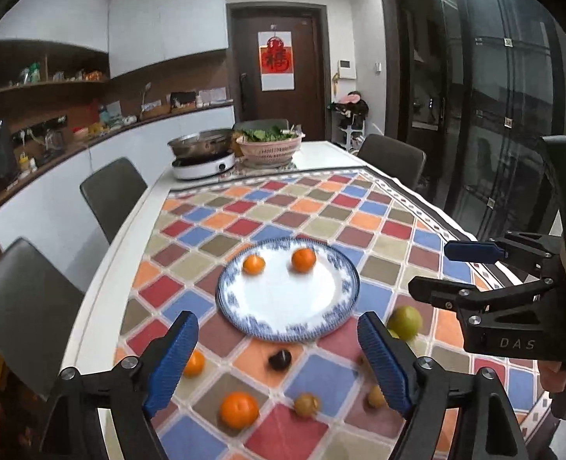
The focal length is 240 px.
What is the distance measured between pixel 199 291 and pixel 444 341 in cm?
38.6

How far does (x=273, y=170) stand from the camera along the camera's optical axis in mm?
853

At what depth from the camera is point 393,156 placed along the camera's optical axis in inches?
33.31

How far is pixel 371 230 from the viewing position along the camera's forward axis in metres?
0.498

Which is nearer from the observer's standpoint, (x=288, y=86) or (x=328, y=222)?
(x=328, y=222)

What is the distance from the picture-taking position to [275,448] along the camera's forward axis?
6.56 inches

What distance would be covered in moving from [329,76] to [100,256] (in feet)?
7.967

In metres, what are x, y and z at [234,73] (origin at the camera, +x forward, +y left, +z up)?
(1.891, 0.437, 1.490)

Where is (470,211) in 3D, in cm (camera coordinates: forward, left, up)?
(121.8, -121.8, 15.3)

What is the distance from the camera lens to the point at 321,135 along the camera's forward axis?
8.092 feet

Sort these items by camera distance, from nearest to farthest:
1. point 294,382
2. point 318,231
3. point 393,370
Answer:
1. point 393,370
2. point 294,382
3. point 318,231

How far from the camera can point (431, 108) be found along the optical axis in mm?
2114

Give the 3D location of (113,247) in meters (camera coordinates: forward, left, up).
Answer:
(0.490, 0.420, -0.035)

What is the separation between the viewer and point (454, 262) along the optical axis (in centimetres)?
39.2

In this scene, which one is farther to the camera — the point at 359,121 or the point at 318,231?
the point at 359,121

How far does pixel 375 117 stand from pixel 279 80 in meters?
1.021

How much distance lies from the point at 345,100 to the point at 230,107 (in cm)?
109.1

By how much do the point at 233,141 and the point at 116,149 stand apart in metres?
1.072

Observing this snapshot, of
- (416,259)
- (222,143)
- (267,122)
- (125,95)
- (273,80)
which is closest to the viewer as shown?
(416,259)

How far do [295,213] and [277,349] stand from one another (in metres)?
0.354

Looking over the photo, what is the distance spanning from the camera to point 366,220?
0.533 meters

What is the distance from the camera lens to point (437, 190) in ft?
5.030

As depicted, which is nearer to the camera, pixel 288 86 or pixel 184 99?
pixel 184 99
